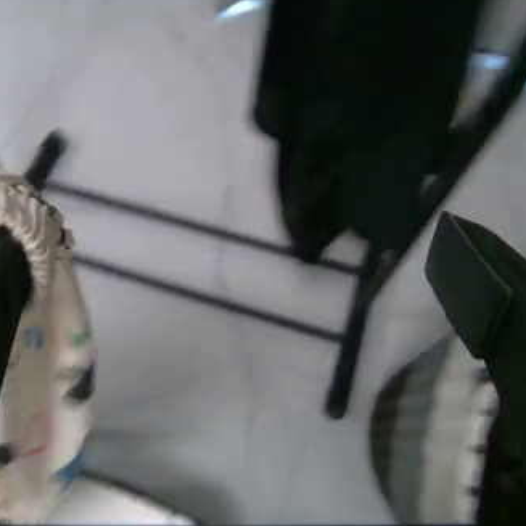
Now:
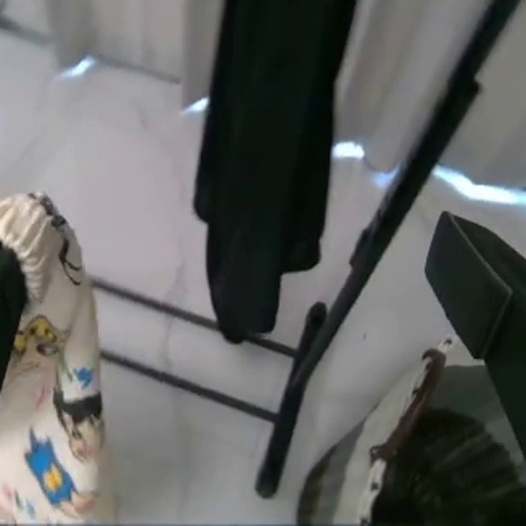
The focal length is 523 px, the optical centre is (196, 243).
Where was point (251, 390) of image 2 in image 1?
[316, 312]
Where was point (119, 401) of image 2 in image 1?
[169, 327]
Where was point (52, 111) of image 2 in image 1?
[76, 28]
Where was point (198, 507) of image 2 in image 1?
[265, 431]
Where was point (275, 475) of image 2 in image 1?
[344, 396]
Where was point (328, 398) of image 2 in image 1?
[394, 316]
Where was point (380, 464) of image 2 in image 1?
[489, 387]
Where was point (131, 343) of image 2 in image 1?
[182, 269]
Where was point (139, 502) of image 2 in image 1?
[204, 428]
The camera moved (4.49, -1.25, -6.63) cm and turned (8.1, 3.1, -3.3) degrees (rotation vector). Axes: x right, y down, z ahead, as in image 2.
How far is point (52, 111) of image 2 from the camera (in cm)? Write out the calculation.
Match in image 1: (76, 28)
Lens distortion: small
Without the rotation = (76, 28) rotated by (-8.1, -3.1, 3.3) degrees = (62, 101)
Parallax in x = 62 - 52 = 10 px
Pixels from centre = 62 - 196 = -134 px
Depth = (focal length * move right - pixels from centre * move ahead) / parallax = (523 * 4.49 - (-134) * (-6.63)) / 10 = (2348.27 - 888.42) / 10 = 1459.85 / 10 = 146.0 cm
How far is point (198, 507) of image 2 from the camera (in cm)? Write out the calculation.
Match in image 1: (265, 431)
Lens distortion: small
Without the rotation = (265, 431) rotated by (-8.1, -3.1, 3.3) degrees = (226, 521)
Parallax in x = 226 - 198 = 28 px
Pixels from centre = 226 - 196 = 30 px
Depth = (focal length * move right - pixels from centre * move ahead) / parallax = (523 * 4.49 - 30 * (-6.63)) / 28 = (2348.27 - (-198.9)) / 28 = 2547.17 / 28 = 91.0 cm
